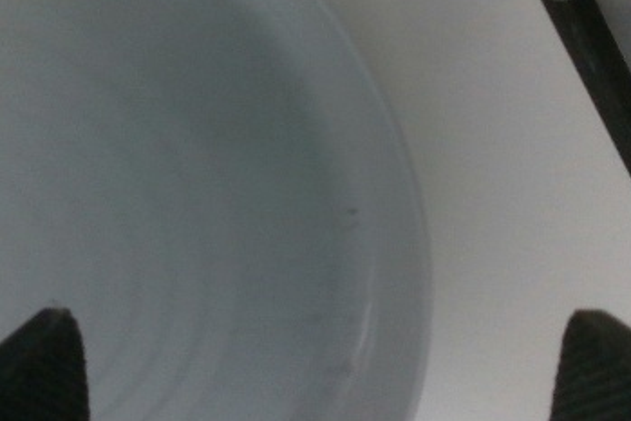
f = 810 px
**Question:** gripper has to go left to reach the grey bowl at 60,161? True or false?
**Answer:** true

**Question:** Along the gripper's pointing direction, would the grey bowl at 60,161 lie beyond a 0.1m advance? True or false?
**Answer:** false

**Question:** Hand frame: the grey bowl at 60,161's up/down offset from the tool axis?
**Answer:** up by 0.015m

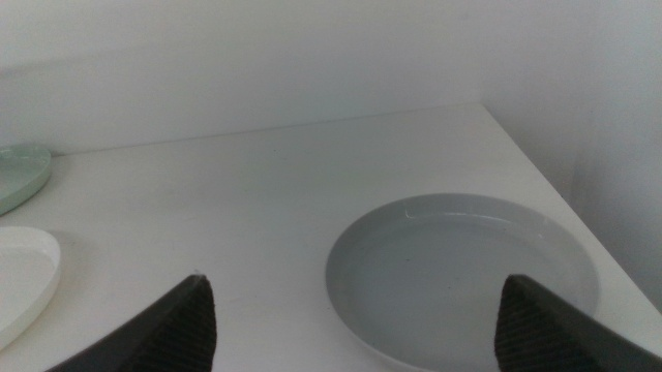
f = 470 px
**Question:** gripper has to go left to reach the grey bowl at 467,274? True or false?
**Answer:** false

**Question:** Along the gripper's pointing direction, would the white bowl at 21,279 lie beyond a 0.1m advance? True or false?
**Answer:** true

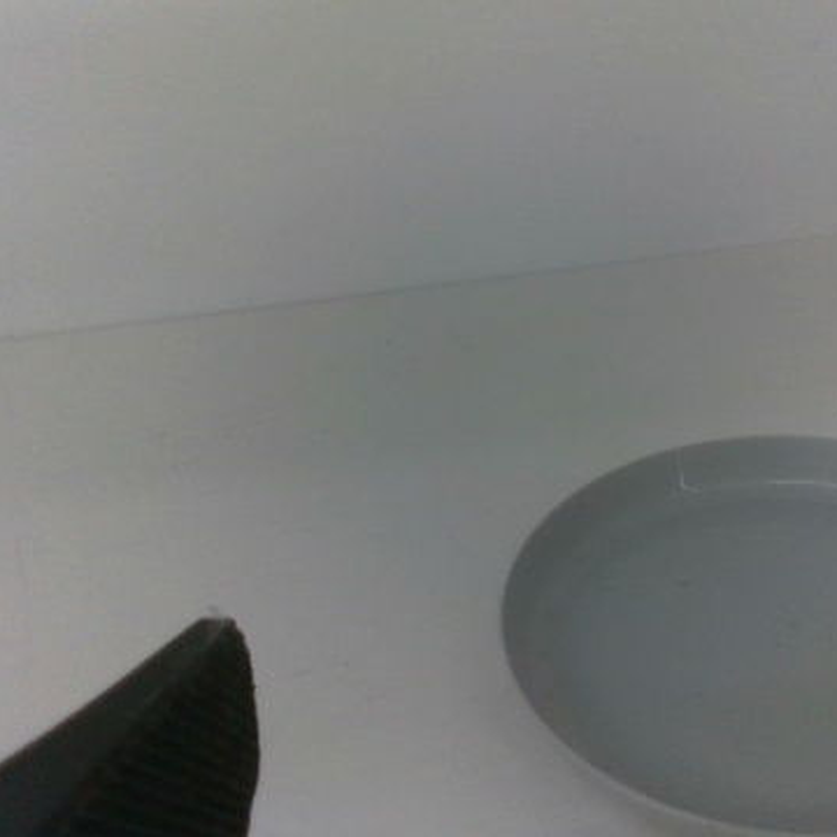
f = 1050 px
**Question:** gripper has to go left to reach the grey bowl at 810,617? True or false?
**Answer:** false

**Question:** Along the gripper's pointing direction, would the grey bowl lie beyond a 0.09m advance? True or false?
**Answer:** true

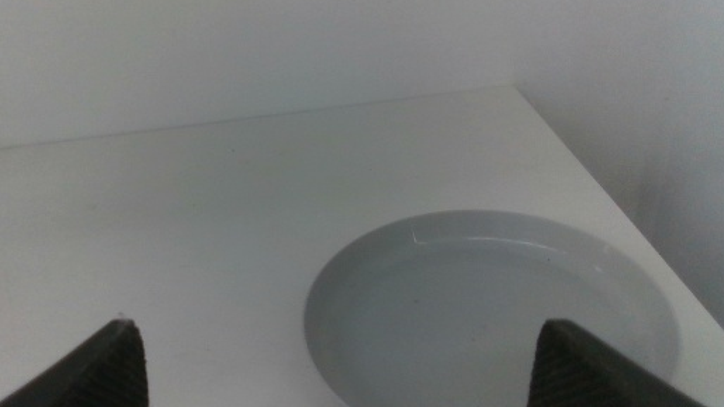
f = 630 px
**Question:** gripper has to go left to reach the grey bowl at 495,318? True or false?
**Answer:** false

